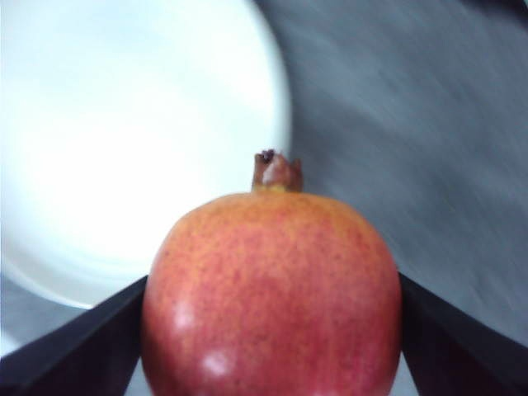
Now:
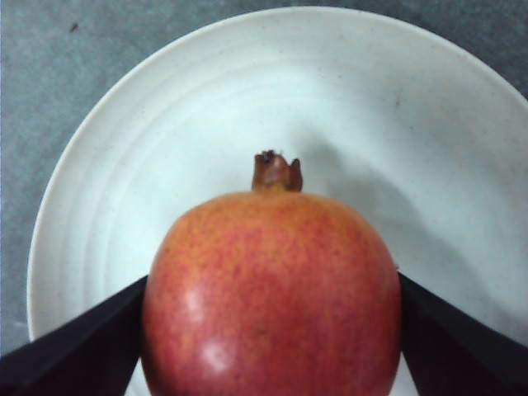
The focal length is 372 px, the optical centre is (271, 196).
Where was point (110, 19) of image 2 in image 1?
out of view
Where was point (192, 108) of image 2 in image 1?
[32, 34]
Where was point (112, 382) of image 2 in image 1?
on the gripper
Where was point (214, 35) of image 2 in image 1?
out of view
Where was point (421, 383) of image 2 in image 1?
on the gripper
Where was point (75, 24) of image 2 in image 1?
out of view
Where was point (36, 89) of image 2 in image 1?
out of view
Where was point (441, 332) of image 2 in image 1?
on the gripper
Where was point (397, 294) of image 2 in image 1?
on the gripper
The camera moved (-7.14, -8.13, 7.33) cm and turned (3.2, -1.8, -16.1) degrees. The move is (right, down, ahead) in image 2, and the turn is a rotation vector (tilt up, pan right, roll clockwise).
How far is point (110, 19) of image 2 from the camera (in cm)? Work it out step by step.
Same point in image 1: out of view, so can't triangulate
Depth by eye ≈ 18.1 cm
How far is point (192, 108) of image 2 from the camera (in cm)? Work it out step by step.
Same point in image 1: (32, 34)
Lens distortion: small
Without the rotation = (32, 34) rotated by (-3.2, 1.8, 16.1) degrees = (103, 5)
Disparity in y = 5 - 108 = -103 px
Pixels from centre = 5 - 196 = -191 px
Depth = (focal length · move down - pixels from centre · move ahead) / disparity = (372 · (-8.13) - (-191) · 7.33) / (-103) = (-3024.36 - (-1400.03)) / (-103) = -1624.33 / (-103) = 15.8 cm
